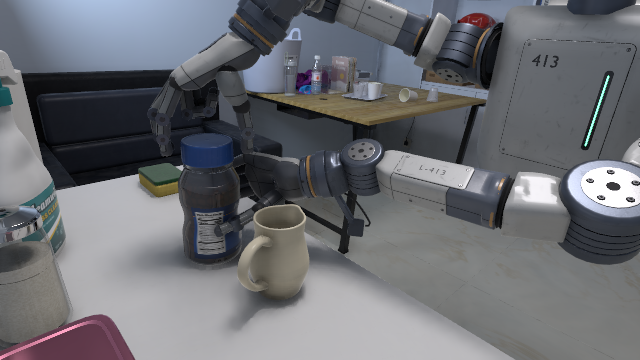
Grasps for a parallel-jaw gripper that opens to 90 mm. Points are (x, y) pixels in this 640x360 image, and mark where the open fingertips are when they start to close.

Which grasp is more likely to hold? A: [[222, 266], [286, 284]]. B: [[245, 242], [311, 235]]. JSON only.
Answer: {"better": "B", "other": "off_balance"}

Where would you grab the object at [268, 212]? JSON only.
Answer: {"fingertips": [[248, 238], [309, 244]]}

